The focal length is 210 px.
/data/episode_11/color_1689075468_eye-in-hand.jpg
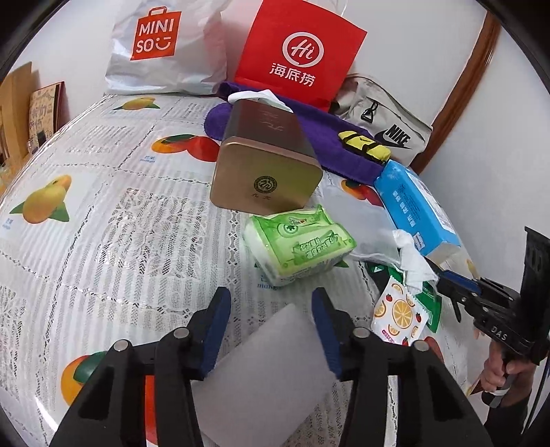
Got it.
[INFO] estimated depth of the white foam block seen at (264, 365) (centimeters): 9.8
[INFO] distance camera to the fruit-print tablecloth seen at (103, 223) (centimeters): 12.1
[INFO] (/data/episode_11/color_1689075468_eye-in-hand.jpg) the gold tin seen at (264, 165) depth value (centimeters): 14.5
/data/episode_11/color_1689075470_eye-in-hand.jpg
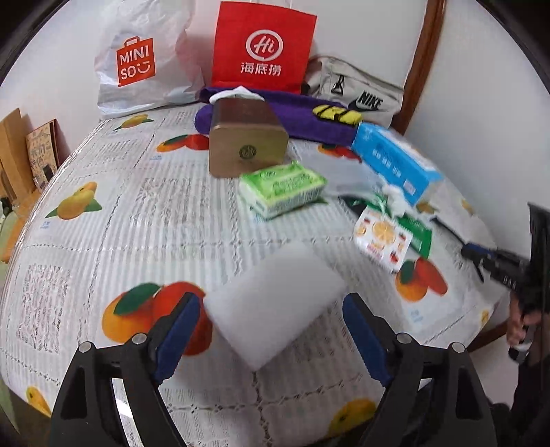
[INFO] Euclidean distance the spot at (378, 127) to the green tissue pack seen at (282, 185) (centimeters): 26.3
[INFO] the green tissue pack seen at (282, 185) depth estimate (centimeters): 18.0
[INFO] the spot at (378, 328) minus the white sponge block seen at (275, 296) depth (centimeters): -4.3
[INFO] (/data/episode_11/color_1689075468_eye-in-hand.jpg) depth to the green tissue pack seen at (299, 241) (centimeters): 13.6
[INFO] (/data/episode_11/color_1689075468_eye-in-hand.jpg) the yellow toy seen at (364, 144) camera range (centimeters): 33.3
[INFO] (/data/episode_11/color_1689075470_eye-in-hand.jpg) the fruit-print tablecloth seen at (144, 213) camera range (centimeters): 17.0
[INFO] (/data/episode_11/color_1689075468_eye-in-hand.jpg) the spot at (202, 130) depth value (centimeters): 23.9
